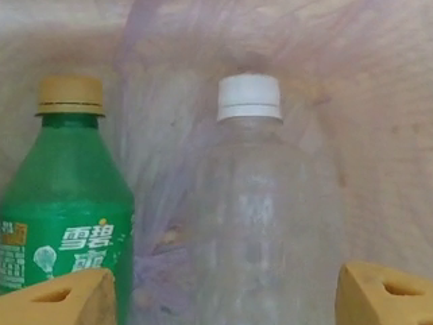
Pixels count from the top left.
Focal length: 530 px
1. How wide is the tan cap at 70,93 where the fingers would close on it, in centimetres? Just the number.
1.6
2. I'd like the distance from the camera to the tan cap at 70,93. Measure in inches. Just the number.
9.1
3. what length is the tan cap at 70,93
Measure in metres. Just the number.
0.027
